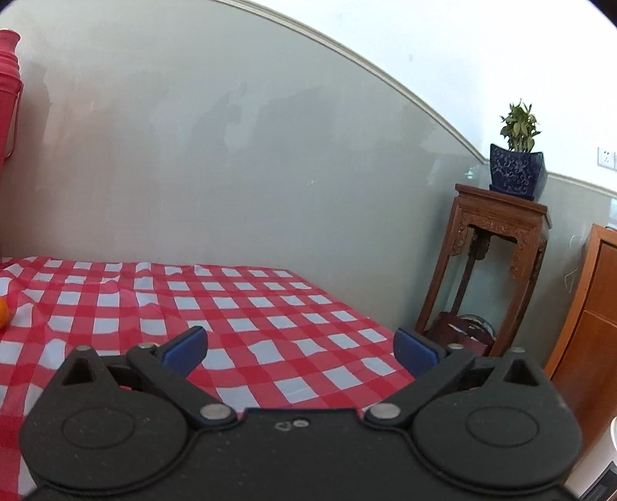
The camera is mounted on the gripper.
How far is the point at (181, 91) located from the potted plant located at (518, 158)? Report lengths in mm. 894
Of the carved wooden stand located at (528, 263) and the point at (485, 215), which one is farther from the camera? point at (485, 215)
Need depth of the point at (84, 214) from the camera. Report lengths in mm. 377
